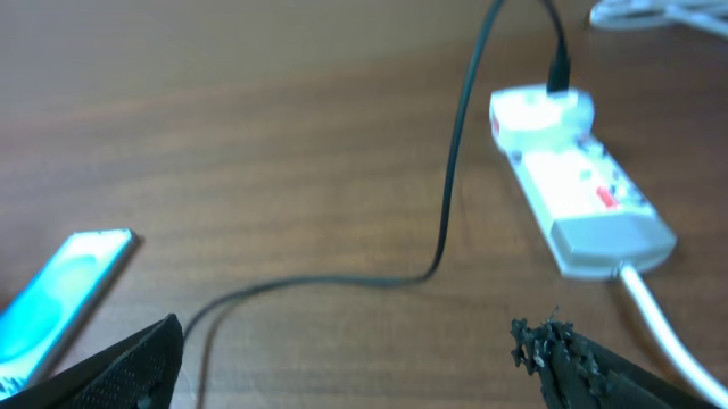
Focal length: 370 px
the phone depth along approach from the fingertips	13.3 cm
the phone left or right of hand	left
